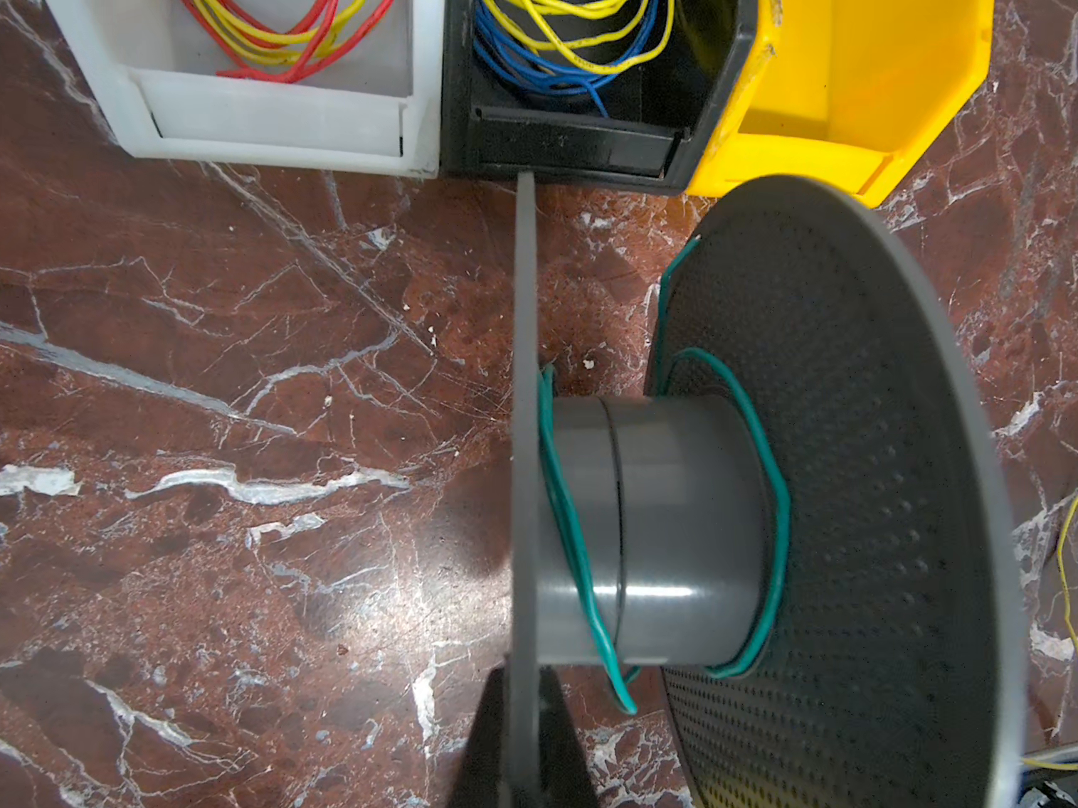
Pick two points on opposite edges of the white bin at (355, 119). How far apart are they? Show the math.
Actual size ≈ 12.1 cm
Edges: (91, 88), (440, 88)
Apparent size = 440 - 91 = 349 px
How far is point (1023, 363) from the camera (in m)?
0.346
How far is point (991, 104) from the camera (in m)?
0.317
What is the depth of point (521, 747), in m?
0.065
